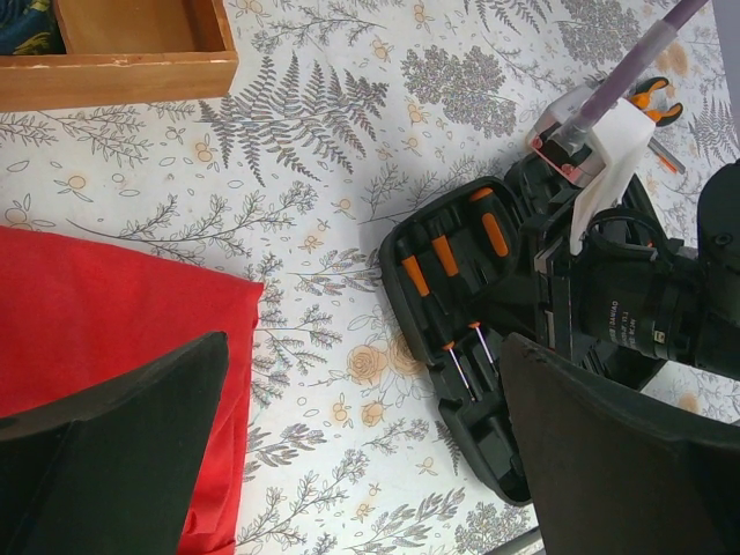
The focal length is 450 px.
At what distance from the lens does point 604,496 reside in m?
0.084

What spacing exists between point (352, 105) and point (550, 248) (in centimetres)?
20.5

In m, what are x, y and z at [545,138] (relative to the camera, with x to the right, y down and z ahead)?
(0.085, -0.072, 0.220)

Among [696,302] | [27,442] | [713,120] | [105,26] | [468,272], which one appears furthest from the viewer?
[713,120]

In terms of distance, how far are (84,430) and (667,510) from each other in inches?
3.66

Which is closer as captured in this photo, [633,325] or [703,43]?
[633,325]

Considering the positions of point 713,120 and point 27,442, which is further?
point 713,120

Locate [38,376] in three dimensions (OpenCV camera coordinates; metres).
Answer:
(-0.171, 0.047, 0.228)

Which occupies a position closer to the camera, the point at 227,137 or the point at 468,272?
the point at 227,137

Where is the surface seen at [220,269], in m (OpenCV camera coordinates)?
(-0.102, -0.009, 0.301)

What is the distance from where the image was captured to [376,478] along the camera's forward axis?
33.6 cm

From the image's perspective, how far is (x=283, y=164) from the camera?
0.329m

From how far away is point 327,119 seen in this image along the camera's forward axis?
348mm

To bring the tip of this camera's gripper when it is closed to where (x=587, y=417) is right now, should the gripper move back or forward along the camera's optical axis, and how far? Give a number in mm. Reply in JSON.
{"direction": "back", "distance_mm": 60}

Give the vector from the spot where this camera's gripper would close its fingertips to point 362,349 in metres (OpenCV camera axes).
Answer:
(-0.004, 0.031, 0.193)

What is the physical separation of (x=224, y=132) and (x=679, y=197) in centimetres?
54.4

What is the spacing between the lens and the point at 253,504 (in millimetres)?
295

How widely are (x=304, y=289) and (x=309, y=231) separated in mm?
43

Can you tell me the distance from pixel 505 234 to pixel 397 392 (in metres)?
0.157

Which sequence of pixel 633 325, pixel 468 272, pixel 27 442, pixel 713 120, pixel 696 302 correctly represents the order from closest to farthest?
pixel 27 442 < pixel 696 302 < pixel 633 325 < pixel 468 272 < pixel 713 120

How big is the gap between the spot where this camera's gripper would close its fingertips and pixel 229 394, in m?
0.150

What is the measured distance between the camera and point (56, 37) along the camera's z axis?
0.756ft

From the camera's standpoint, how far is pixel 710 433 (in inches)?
2.67

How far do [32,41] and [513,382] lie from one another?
0.273 metres

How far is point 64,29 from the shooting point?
0.231m

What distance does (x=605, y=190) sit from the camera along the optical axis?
0.229m

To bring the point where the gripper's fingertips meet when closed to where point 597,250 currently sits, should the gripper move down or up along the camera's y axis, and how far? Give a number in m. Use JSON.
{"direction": "up", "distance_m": 0.037}
